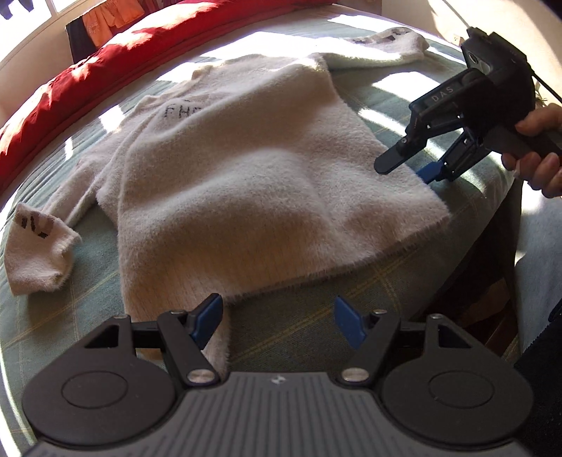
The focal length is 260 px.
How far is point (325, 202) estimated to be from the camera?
0.254 m

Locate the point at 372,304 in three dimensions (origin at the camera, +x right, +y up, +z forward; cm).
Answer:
(8.5, -6.2, 21.9)

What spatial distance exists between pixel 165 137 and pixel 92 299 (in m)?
0.210

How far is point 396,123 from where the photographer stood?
1.047 feet

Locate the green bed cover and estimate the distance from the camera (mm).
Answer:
(386, 98), 352 mm

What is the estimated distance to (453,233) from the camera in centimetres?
24.3

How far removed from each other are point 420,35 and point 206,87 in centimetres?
50.6

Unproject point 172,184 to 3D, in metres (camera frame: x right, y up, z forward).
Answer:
(-0.104, 0.052, 0.239)

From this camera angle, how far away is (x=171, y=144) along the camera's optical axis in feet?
0.809

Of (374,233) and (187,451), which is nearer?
(187,451)

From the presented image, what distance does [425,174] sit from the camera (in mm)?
252

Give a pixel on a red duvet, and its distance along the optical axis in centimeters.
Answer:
(140, 52), 55.6 centimeters

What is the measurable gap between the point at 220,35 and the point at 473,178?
2.669 ft

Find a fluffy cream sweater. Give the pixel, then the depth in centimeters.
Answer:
(246, 168), 24.6 centimeters

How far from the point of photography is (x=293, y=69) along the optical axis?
328mm

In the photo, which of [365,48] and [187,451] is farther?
[365,48]

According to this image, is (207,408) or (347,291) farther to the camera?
(347,291)

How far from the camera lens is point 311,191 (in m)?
0.242

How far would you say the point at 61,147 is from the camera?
19.36 inches

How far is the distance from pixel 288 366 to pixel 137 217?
18.7 centimetres
